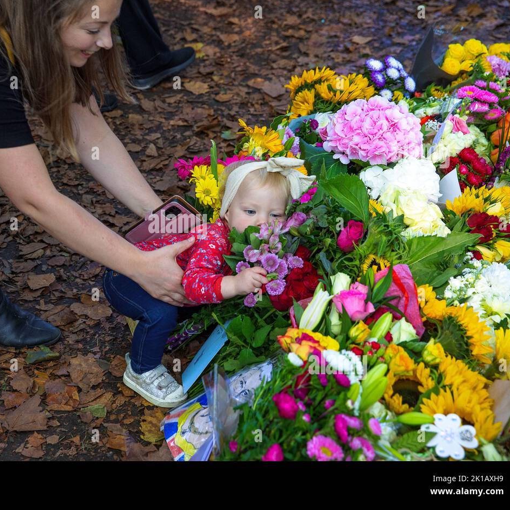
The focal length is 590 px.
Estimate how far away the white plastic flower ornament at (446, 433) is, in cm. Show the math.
Opposite edges: (420, 430), (476, 430)
Actual size ≈ 13.7 cm
Apparent size = 476 − 420 = 56 px
Distance from the camera = focal length × actual size / apparent size = 590 × 13.7 / 56 = 144.3 cm
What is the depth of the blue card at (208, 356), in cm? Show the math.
Opposite edges: (228, 323), (182, 386)
Actual size ≈ 29.8 cm
Apparent size = √((228 − 182)² + (386 − 323)²) = 78 px
Distance from the camera = focal length × actual size / apparent size = 590 × 29.8 / 78 = 225.4 cm
